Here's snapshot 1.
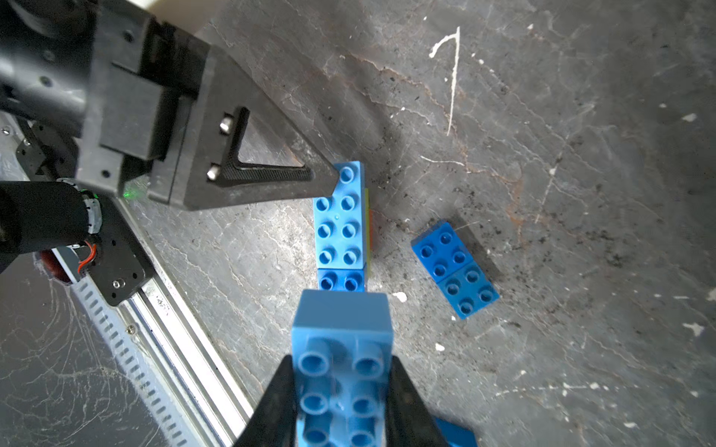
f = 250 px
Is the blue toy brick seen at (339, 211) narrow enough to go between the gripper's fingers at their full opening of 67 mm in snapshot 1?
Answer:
Yes.
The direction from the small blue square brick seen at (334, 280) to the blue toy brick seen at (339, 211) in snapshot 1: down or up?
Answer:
Up.
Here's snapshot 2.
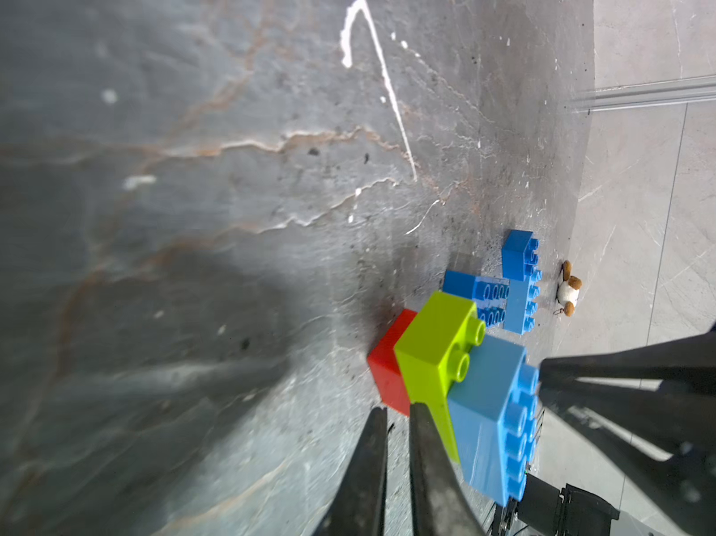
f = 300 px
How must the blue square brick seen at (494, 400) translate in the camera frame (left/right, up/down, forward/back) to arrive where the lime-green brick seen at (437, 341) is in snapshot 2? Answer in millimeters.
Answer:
Left: 20 mm; up: 19 mm; forward: 2 mm.
